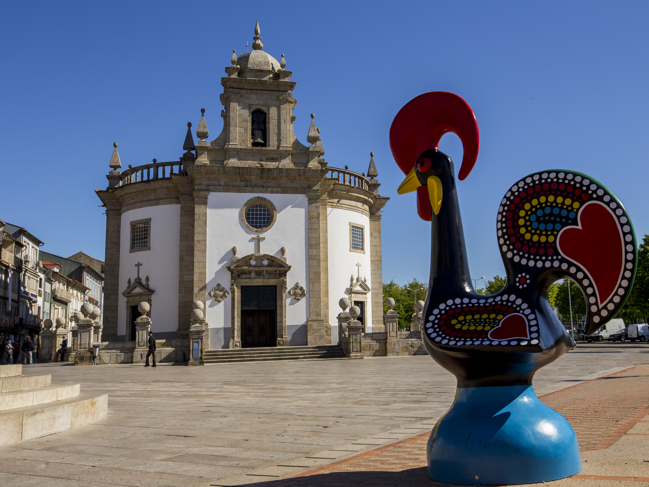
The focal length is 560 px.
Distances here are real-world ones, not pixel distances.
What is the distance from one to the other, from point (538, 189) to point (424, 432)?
387cm

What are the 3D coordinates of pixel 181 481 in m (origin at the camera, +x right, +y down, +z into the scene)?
(-1.30, 2.16, 5.12)

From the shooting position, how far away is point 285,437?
7.24 metres

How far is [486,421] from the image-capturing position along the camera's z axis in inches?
171

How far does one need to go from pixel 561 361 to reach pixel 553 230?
1851 cm

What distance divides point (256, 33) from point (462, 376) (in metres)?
32.1

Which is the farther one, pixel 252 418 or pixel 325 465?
pixel 252 418

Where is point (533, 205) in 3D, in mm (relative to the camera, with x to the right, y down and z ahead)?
(1697, -310, 4597)

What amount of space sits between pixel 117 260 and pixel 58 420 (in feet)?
81.8

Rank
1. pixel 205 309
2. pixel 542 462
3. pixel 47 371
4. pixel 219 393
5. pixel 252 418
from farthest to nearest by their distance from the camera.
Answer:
1. pixel 205 309
2. pixel 47 371
3. pixel 219 393
4. pixel 252 418
5. pixel 542 462

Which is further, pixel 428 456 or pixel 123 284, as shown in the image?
pixel 123 284

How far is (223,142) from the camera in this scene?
29821mm

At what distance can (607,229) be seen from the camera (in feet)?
14.1

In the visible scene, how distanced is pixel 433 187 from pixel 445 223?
0.35m

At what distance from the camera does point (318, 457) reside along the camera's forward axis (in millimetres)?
5961

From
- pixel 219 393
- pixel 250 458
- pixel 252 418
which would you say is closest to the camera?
pixel 250 458

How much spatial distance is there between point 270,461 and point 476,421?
2504 mm

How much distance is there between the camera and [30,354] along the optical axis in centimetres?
2739

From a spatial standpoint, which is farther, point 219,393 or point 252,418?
point 219,393

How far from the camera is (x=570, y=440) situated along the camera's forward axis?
4.38m

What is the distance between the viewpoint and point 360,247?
1281 inches

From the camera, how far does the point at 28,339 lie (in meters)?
26.7

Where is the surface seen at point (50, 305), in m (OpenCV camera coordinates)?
(-27.72, 6.27, 57.01)
